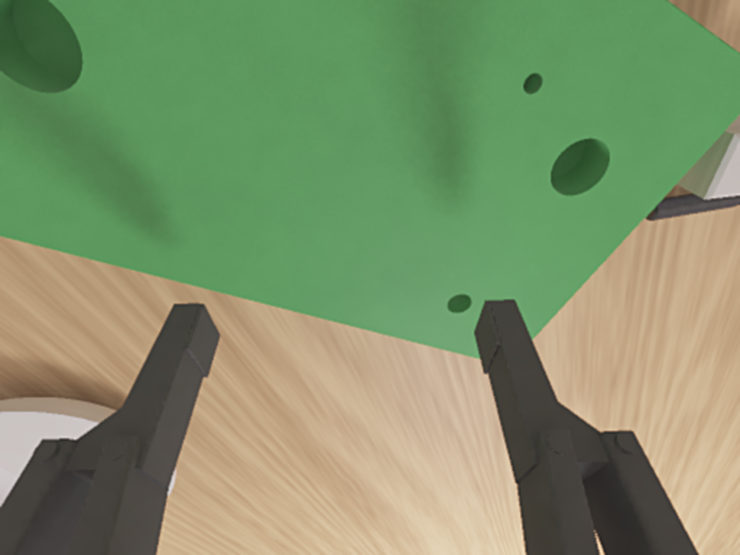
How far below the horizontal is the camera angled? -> 53°
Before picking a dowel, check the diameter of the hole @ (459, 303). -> 1.0 cm
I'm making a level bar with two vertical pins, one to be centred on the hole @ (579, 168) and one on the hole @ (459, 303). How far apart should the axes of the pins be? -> 6.3 cm
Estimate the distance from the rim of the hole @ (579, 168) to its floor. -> 1.5 cm
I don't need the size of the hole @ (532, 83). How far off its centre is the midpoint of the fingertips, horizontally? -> 8.2 cm
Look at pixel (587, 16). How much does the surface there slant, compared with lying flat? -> 0°
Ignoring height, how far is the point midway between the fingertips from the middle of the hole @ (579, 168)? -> 8.5 cm
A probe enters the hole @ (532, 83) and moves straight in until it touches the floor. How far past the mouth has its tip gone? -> 0.7 cm
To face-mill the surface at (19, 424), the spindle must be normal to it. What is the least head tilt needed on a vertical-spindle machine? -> 0°
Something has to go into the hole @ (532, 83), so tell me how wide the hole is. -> 0.5 cm
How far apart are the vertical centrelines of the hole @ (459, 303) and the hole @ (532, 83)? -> 7.9 cm
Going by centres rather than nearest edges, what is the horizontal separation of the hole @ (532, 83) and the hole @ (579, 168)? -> 3.3 cm
